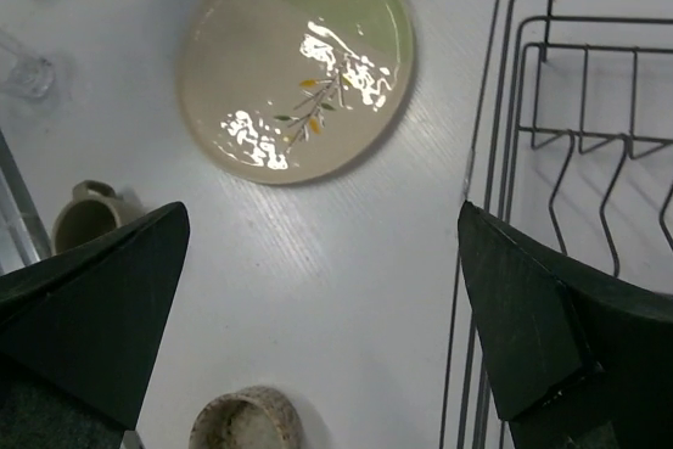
Input: If the photo were rotated a quarter turn clockwise, would the rack at (594, 151) end up nearer the top or bottom?
Output: bottom
Input: If you kept only the pixel columns with index above width / 2, would the part of the rack at (594, 151) still be visible?
Output: yes
